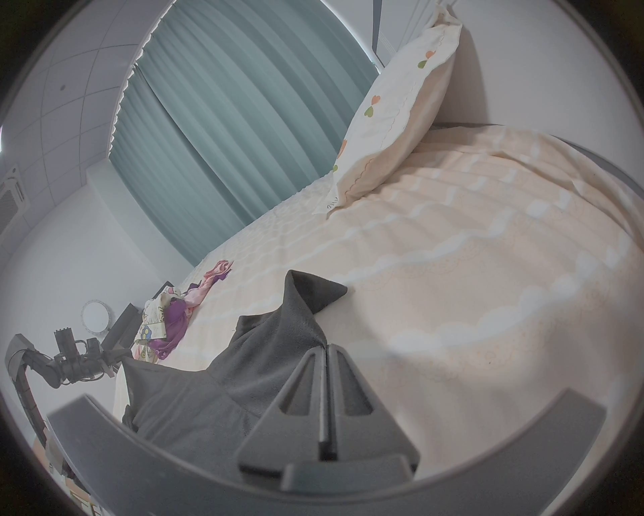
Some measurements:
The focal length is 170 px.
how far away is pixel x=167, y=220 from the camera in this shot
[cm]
187.6
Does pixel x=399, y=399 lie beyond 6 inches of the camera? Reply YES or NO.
NO
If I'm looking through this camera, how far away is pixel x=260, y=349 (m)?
0.134
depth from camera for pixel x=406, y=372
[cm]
8.2
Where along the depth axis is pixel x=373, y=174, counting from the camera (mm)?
280
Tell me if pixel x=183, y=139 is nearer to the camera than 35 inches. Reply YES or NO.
NO
